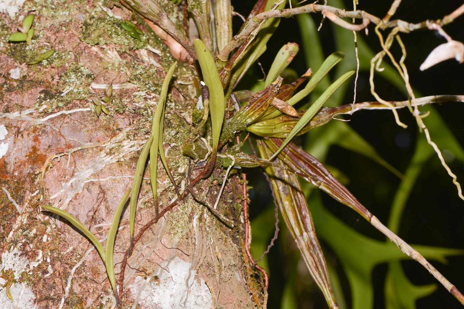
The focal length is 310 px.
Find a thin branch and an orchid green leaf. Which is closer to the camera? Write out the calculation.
Thin branch: pixel (276, 217), depth ~ 19.9 cm
Orchid green leaf: pixel (158, 132), depth ~ 15.6 cm
Compare the depths: 15.6 < 19.9
Answer: orchid green leaf
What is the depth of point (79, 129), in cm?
17.1
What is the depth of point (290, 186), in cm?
20.8
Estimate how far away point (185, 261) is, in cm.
16.6
